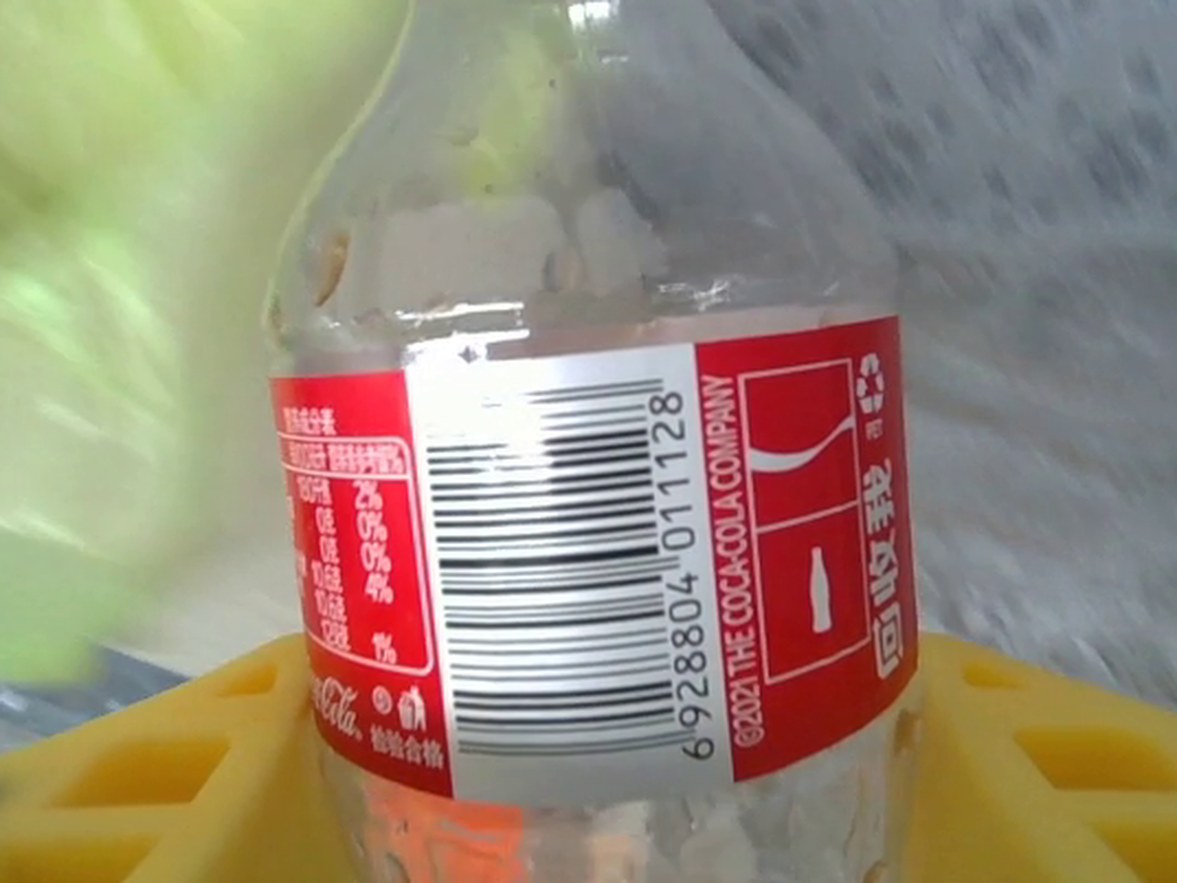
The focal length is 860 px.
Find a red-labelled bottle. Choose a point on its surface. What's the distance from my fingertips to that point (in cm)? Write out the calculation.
Where the fingertips would meet: at (623, 686), depth: about 9.3 cm
Red-labelled bottle: at (589, 372), depth: about 5.9 cm
Forward = object depth - fingertip depth = 5.9 - 9.3 = -3.4 cm
Right of the fingertips: about -0.3 cm
Down from the fingertips: about -3.5 cm
Straight-line distance = sqrt(forward^2 + right^2 + down^2) = sqrt((-3.4)^2 + (-0.3)^2 + (-3.5)^2) = 4.9 cm
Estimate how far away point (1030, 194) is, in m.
0.46
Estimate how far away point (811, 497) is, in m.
0.07
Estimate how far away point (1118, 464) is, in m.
0.37
